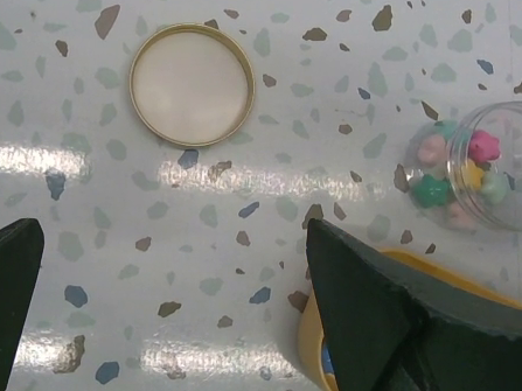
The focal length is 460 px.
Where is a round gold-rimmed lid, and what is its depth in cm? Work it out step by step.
Pixel: (192, 79)
Edges: (130, 85), (253, 85)
Apparent size = 253 − 130 = 123 px
Physical size ≈ 8.6 cm
Depth = focal length × physical size / apparent size = 460 × 8.6 / 123 = 32.2 cm
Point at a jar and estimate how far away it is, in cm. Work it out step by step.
Pixel: (466, 173)
Edges: (482, 106), (486, 227)
Apparent size = √((486 − 482)² + (227 − 106)²) = 121 px
Physical size ≈ 8.6 cm
Depth = focal length × physical size / apparent size = 460 × 8.6 / 121 = 32.7 cm
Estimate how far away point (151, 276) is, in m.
0.295
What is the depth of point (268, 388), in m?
0.295
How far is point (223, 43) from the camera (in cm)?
32.3
